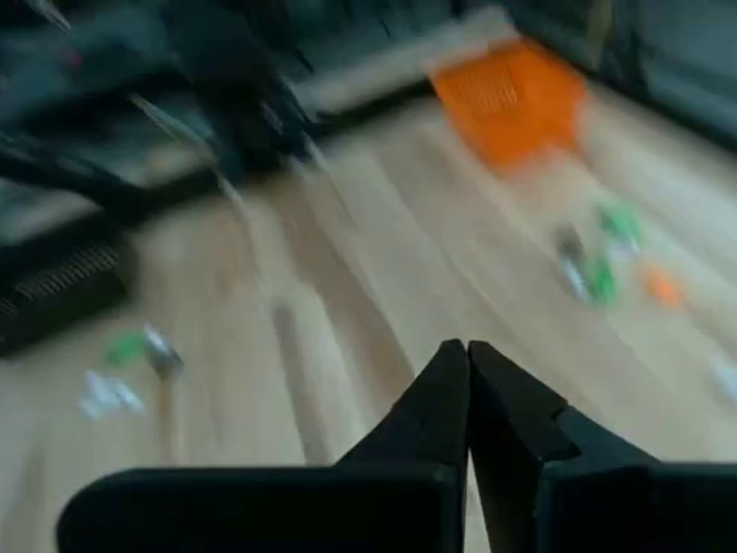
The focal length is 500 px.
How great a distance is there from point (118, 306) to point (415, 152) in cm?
33.6

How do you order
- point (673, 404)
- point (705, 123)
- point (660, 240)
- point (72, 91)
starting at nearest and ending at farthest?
point (673, 404), point (660, 240), point (705, 123), point (72, 91)

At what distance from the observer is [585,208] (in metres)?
0.408

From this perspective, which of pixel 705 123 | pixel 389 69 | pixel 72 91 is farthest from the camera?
pixel 72 91

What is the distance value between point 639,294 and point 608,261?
3.9 centimetres

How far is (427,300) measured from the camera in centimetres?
39.1

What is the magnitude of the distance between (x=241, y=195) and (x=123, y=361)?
23.0cm

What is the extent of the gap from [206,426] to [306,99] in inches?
19.70

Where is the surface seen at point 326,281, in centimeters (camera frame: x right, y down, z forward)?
(-3.5, 0.5, 44.3)

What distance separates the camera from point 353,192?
531 mm

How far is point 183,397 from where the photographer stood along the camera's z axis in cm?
39.9

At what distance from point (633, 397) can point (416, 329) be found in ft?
0.509

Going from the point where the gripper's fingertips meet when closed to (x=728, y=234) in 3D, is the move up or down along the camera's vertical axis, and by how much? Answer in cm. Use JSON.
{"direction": "up", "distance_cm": 5.0}

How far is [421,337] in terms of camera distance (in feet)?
1.203

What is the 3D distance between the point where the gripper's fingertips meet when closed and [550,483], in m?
0.054

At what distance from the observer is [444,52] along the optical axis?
694mm

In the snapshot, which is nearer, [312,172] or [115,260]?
[115,260]

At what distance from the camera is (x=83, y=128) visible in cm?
93.7

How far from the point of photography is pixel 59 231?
1.986 ft

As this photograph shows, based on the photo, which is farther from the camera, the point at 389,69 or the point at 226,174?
the point at 389,69

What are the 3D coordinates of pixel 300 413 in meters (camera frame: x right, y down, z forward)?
(-0.046, 0.095, 0.352)

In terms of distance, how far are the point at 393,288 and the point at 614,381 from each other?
0.185m

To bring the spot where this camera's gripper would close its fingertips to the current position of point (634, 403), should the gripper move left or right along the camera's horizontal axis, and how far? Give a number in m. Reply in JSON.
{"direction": "right", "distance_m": 0.136}

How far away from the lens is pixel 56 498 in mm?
367

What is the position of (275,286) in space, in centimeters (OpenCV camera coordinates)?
(-8.2, 0.9, 46.0)

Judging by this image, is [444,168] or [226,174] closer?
[444,168]

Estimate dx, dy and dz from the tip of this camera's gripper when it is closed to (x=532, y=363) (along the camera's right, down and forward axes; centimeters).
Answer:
(8.6, 3.9, 21.4)
